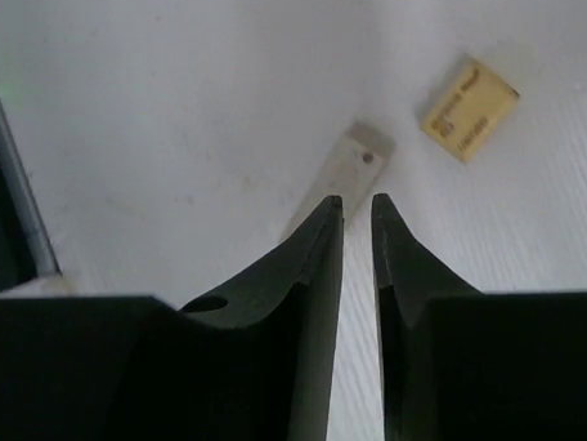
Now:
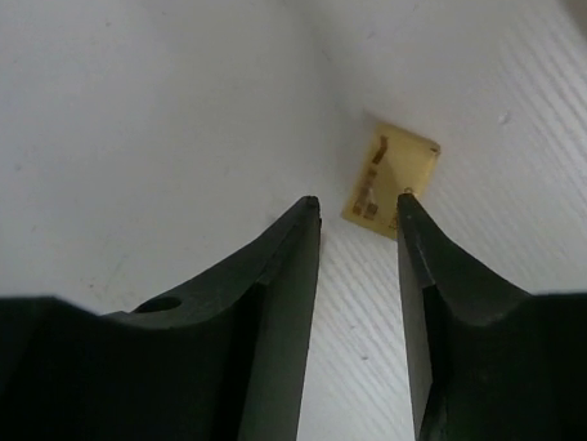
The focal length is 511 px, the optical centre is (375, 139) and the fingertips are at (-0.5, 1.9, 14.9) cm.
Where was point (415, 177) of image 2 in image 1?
[493, 108]
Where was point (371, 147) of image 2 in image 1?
[463, 76]
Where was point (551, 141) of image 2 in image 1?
out of view
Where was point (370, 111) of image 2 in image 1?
[468, 49]
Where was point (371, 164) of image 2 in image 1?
[458, 90]
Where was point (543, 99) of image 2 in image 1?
out of view
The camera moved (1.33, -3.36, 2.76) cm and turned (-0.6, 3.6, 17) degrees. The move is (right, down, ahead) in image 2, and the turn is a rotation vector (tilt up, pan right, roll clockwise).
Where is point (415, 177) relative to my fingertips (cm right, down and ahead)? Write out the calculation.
In image 1: (493, 108)
Lens distortion: small
Without the rotation = (493, 108) rotated by (0.6, -3.6, -17) degrees = (445, 75)
Parallax in y = 75 - 177 = -102 px
Pixels from centre = 75 - 139 = -64 px
Depth = (focal length · move down - pixels from centre · move ahead) / parallax = (511 · (-3.36) - (-64) · 2.76) / (-102) = (-1716.96 - (-176.64)) / (-102) = -1540.32 / (-102) = 15.1 cm
Right of the camera = (x - centre x) · depth / focal length = (415 - 375) · 15.1 / 511 = 1.2 cm
Down from the camera = (y - centre y) · depth / focal length = (177 - 139) · 15.1 / 511 = 1.1 cm
Offset = (right, down, depth) - fingertips = (1.2, 1.1, 15.1) - (-0.5, 1.9, 14.9) = (1.7, -0.8, 0.2) cm
Is that point where the fingertips would close? maybe
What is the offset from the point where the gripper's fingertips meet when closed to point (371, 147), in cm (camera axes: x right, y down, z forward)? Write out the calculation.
In image 1: (463, 76)
Lens distortion: small
Without the rotation = (463, 76) rotated by (0.6, -3.6, -17) degrees = (408, 53)
Parallax in y = 53 - 147 = -94 px
Pixels from centre = 53 - 139 = -86 px
Depth = (focal length · move down - pixels from centre · move ahead) / parallax = (511 · (-3.36) - (-86) · 2.76) / (-94) = (-1716.96 - (-237.36)) / (-94) = -1479.6 / (-94) = 15.7 cm
Right of the camera = (x - centre x) · depth / focal length = (371 - 375) · 15.7 / 511 = -0.1 cm
Down from the camera = (y - centre y) · depth / focal length = (147 - 139) · 15.7 / 511 = 0.2 cm
Offset = (right, down, depth) - fingertips = (-0.1, 0.2, 15.7) - (-0.5, 1.9, 14.9) = (0.4, -1.7, 0.8) cm
Is that point where the fingertips would close? no
